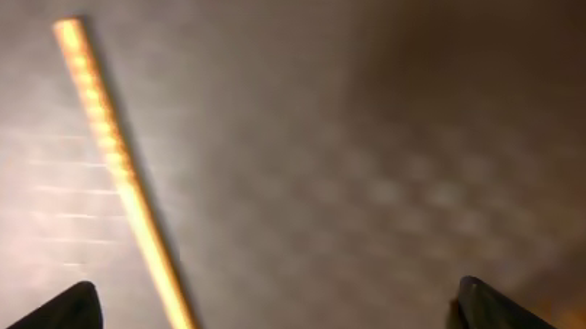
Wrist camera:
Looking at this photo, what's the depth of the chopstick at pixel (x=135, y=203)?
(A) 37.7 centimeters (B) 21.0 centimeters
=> (B)
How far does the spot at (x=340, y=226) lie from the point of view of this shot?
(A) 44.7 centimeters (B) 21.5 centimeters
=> (B)
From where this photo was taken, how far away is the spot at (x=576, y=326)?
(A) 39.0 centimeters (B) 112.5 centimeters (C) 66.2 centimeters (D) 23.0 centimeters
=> (D)
